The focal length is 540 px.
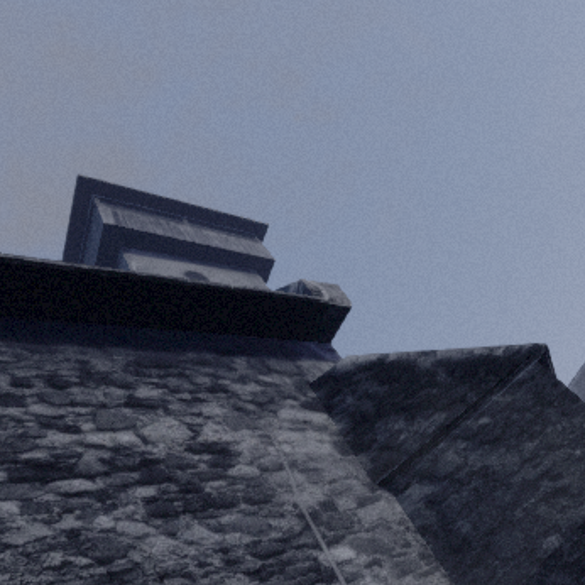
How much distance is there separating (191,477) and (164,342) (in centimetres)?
164

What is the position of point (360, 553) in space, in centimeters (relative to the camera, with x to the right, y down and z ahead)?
(45, 175, 336)

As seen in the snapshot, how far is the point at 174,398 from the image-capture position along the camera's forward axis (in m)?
4.27

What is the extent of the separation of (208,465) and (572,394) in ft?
8.68

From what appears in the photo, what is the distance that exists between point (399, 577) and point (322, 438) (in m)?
1.37

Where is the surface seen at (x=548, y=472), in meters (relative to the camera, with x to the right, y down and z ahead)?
(1.78, 1.25, 3.40)

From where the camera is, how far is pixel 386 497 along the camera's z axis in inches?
156

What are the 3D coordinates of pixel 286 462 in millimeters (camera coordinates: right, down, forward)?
(-36, 1295, 3979)

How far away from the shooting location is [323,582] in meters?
3.07

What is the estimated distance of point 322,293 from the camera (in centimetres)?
571

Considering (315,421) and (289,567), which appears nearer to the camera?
(289,567)

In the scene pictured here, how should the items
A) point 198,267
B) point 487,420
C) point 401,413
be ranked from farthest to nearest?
point 198,267 → point 401,413 → point 487,420

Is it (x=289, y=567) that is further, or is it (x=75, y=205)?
(x=75, y=205)

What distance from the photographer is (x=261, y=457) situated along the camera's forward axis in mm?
3945

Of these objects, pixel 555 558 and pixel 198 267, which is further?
pixel 198 267

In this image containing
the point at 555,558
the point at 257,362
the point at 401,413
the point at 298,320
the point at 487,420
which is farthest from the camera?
the point at 298,320

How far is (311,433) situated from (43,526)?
2094mm

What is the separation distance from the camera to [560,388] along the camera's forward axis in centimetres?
370

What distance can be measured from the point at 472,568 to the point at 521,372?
1526 mm

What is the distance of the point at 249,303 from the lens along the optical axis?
17.3 ft

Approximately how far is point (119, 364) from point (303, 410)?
4.99 ft

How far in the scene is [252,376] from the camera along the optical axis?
491cm

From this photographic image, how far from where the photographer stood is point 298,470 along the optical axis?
3.93 metres
